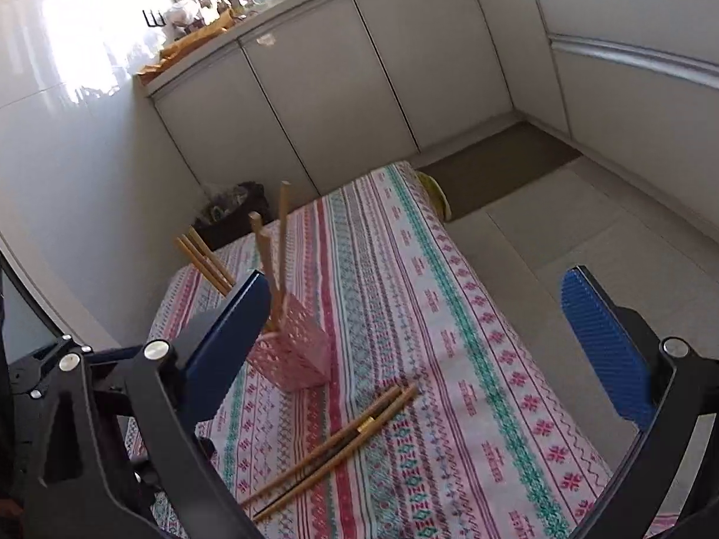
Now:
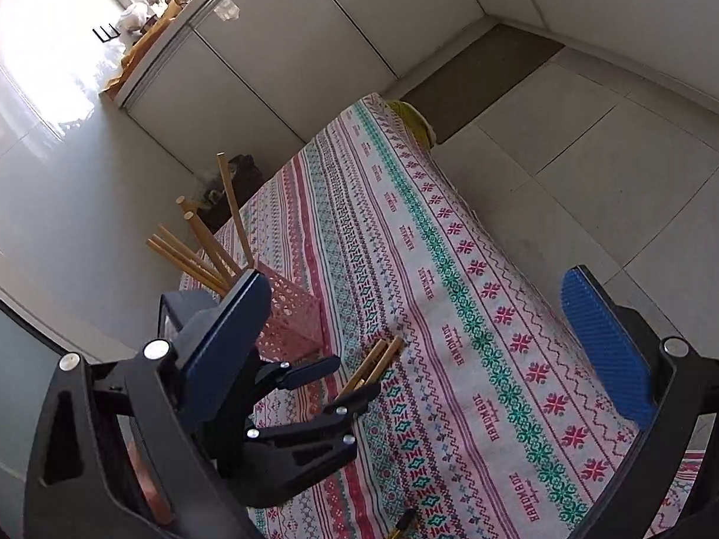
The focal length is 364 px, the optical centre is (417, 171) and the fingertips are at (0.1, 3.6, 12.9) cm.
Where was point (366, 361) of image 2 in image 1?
[378, 402]
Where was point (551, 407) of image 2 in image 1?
[553, 457]
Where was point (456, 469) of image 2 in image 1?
[458, 505]
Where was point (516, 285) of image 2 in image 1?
[529, 357]
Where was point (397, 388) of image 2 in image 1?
[407, 430]
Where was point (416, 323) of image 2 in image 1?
[433, 375]
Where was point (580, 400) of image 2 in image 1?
[578, 453]
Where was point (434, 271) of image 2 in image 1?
[456, 334]
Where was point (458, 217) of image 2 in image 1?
[482, 292]
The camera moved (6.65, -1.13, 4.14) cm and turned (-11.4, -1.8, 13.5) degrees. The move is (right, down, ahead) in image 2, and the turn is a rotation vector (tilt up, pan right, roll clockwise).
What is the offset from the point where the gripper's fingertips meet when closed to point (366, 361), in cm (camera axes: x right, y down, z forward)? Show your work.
In image 1: (378, 402)
Lens distortion: too large to triangulate
Depth ≈ 30.3 cm
Right of the camera ≈ -4.8 cm
Down from the camera ≈ 17.7 cm
Offset = (right, down, depth) − fingertips = (-4.8, 17.7, 30.3) − (0.1, 3.6, 12.9) = (-4.9, 14.1, 17.4) cm
If I closed now, would that point be between the fingertips? no
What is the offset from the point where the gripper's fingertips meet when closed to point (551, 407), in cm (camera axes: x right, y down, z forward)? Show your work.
In image 1: (553, 457)
Lens distortion: too large to triangulate
Depth ≈ 19.3 cm
Right of the camera ≈ 8.9 cm
Down from the camera ≈ 15.8 cm
Offset = (right, down, depth) − fingertips = (8.9, 15.8, 19.3) − (0.1, 3.6, 12.9) = (8.8, 12.2, 6.4) cm
If I closed now, would that point be between the fingertips? no
